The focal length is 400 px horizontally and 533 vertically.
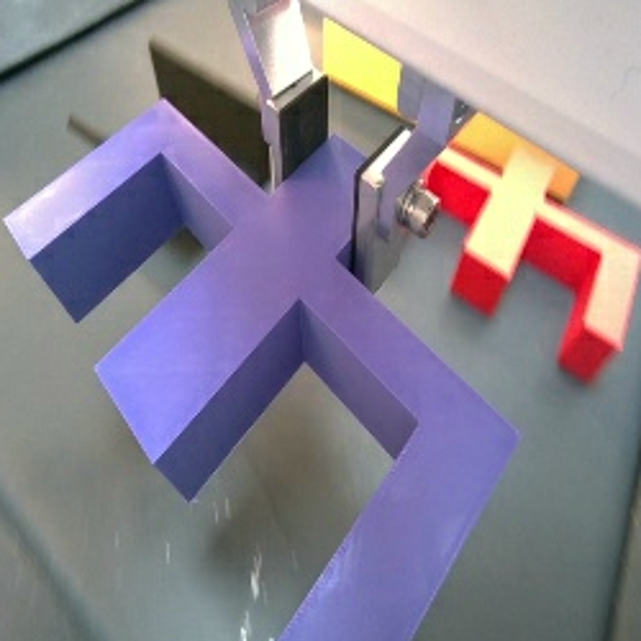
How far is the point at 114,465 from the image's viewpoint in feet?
0.686

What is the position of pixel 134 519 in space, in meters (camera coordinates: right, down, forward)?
(-0.093, 0.075, 0.197)

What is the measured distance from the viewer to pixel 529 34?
0.058 m

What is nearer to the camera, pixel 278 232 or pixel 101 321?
pixel 278 232

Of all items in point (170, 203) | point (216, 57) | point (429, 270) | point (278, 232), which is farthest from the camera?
point (216, 57)

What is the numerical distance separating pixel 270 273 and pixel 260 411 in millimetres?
35

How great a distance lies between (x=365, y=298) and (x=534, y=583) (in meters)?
0.151

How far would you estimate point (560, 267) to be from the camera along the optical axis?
274 millimetres

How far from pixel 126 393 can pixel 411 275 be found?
20.8 cm

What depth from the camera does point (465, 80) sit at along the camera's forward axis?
6.8cm

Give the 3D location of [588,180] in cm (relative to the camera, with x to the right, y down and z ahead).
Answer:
(22.1, -8.7, 33.1)

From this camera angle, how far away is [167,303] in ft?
0.401

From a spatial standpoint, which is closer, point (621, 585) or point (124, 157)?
point (124, 157)

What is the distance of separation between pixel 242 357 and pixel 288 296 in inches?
0.80

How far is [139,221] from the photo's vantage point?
6.32 inches

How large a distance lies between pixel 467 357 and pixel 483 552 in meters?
0.087

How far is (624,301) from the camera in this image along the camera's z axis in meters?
0.234

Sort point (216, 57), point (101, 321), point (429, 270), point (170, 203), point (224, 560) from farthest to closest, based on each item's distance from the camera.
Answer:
1. point (216, 57)
2. point (429, 270)
3. point (101, 321)
4. point (224, 560)
5. point (170, 203)

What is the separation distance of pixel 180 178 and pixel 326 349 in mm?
77

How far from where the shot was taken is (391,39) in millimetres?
76

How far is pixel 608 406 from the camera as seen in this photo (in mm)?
237

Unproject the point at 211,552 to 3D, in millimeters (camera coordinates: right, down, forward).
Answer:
(-53, 84, 192)

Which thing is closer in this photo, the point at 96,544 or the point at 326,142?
the point at 326,142
